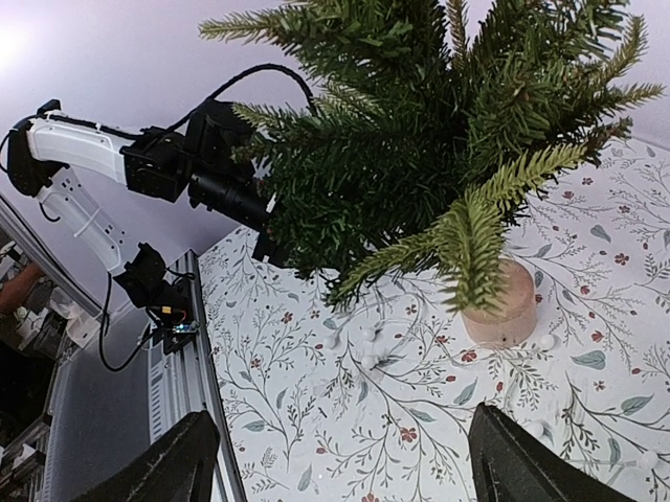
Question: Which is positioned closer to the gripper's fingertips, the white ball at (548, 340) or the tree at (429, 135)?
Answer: The tree

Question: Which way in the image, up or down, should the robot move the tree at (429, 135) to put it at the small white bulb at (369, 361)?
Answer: Down

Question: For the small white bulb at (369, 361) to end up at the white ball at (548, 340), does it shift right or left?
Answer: Right

